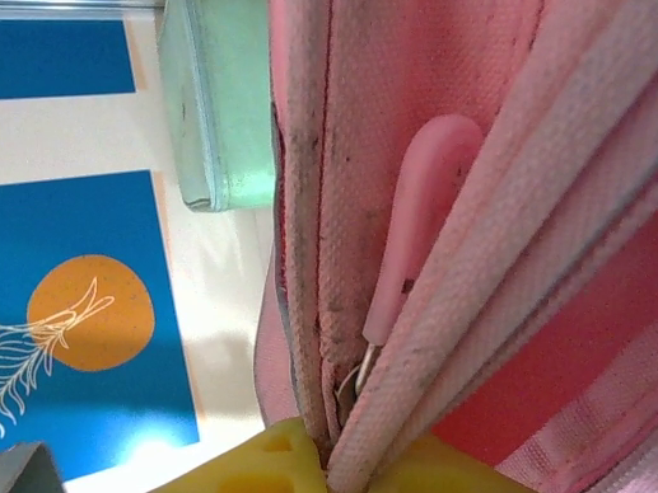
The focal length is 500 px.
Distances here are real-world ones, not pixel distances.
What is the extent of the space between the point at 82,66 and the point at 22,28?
78 mm

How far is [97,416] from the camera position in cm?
69.2

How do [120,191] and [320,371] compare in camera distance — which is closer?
[320,371]

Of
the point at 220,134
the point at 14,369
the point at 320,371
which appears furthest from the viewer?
the point at 14,369

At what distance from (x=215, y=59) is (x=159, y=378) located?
1.521 feet

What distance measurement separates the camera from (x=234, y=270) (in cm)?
76.0

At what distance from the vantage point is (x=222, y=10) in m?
0.482

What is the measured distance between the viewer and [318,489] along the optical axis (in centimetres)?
6.5

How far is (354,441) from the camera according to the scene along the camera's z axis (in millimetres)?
65

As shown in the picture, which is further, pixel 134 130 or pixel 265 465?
pixel 134 130

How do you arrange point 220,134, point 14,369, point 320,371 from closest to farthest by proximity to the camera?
point 320,371, point 220,134, point 14,369

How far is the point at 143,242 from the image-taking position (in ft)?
2.348

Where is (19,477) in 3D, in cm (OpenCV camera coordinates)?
(-8.2, 6.2, 13.1)

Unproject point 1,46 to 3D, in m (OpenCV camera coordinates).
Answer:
(-0.417, -0.255, 0.651)

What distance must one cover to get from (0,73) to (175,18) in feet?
0.995

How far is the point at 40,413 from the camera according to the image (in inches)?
26.17

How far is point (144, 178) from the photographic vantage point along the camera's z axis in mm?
716

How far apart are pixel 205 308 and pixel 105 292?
140mm

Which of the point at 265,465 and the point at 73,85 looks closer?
the point at 265,465

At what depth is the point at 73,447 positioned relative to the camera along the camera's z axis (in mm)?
679

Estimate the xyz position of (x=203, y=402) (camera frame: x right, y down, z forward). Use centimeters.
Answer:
(-19.0, 23.6, 74.7)

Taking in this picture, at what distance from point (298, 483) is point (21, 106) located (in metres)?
0.744

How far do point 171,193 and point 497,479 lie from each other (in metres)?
0.716
